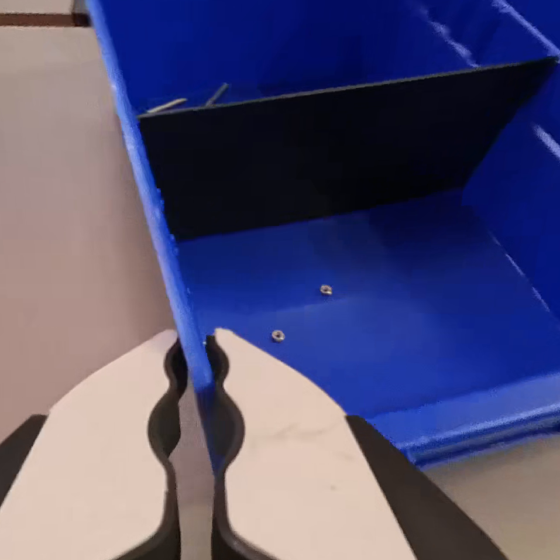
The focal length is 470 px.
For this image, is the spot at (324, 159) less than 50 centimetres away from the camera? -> Yes
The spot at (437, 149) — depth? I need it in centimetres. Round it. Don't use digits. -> Twenty-eight centimetres
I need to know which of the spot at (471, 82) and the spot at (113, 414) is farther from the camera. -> The spot at (471, 82)
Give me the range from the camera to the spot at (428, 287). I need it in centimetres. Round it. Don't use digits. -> Twenty-seven centimetres
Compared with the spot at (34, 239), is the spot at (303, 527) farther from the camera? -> No
